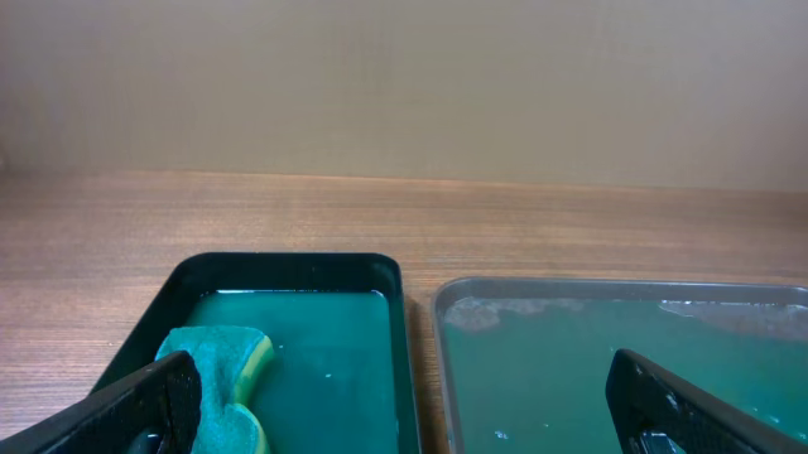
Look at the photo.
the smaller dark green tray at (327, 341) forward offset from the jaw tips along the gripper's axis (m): 0.182
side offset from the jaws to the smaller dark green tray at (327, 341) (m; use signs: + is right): -0.061
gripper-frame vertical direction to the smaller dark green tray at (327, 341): down
